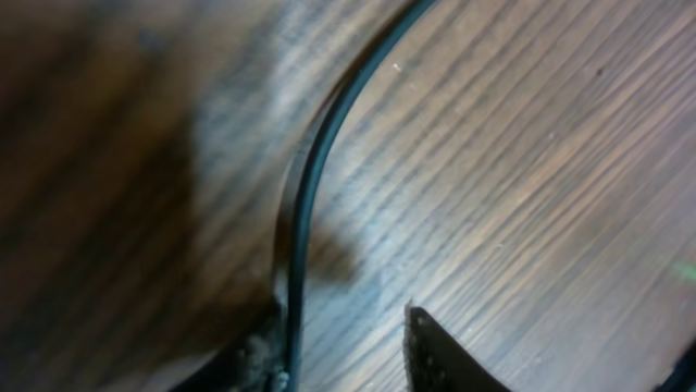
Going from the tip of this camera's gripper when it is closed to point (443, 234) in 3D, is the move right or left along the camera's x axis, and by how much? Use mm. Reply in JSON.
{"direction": "right", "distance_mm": 32}

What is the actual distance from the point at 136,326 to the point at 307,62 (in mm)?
70

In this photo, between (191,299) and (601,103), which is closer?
(191,299)

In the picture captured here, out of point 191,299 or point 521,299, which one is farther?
point 521,299

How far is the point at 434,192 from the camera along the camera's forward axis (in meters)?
0.11

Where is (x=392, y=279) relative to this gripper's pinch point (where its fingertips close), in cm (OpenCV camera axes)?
(1.5, -0.8, 1.7)

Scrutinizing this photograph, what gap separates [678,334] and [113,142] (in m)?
0.43

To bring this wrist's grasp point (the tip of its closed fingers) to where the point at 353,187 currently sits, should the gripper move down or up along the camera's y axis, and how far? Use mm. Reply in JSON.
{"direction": "up", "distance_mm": 36}

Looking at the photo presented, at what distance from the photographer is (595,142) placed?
13.9 cm

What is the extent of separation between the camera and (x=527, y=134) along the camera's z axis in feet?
0.39

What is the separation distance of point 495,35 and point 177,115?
0.08m

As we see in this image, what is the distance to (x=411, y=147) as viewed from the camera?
9.8 centimetres

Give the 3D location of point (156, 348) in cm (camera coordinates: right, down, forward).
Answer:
(-4.6, 3.6, 8.3)

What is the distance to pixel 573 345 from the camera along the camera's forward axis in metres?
0.20

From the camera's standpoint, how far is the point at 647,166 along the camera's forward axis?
167 millimetres

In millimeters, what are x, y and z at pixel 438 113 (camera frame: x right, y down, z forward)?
(25, -23, 98)

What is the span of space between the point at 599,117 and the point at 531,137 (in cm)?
3.9

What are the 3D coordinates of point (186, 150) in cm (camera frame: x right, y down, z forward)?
(-3.3, -0.9, 7.1)

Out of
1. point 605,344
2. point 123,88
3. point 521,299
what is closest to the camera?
point 123,88

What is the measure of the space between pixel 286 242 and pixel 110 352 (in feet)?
0.15

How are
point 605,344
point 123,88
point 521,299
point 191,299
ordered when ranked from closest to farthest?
point 123,88, point 191,299, point 521,299, point 605,344

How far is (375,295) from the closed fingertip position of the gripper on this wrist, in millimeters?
19

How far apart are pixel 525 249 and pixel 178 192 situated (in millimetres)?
130

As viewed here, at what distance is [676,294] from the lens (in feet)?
0.86

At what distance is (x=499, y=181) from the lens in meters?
0.12

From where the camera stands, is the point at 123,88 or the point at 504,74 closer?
the point at 123,88

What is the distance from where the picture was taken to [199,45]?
66mm
